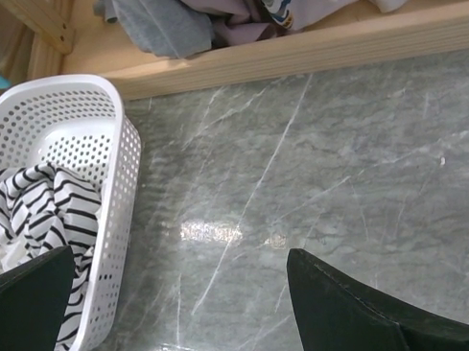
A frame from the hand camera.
### In this photo, which way must the grey cloth at (166, 28) travel vertically to reach the white cloth at (37, 208): up or down?
down

### The gripper stays where it is. In which sideways direction in the picture should the grey cloth at (166, 28) be moved to line up with it?
right

### Gripper fixed: must the white cloth at (37, 208) move left to align with it? True or false?
false

